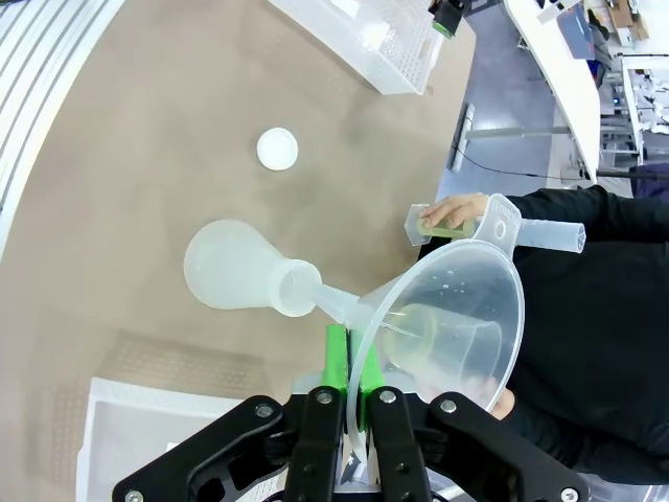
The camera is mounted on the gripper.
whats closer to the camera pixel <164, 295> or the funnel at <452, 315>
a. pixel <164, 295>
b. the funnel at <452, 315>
b
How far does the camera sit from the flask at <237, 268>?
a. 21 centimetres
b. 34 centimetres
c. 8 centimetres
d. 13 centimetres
b
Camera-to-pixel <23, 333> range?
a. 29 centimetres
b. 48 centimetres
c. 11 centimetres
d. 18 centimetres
a
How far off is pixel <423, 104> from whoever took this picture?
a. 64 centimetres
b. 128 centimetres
a
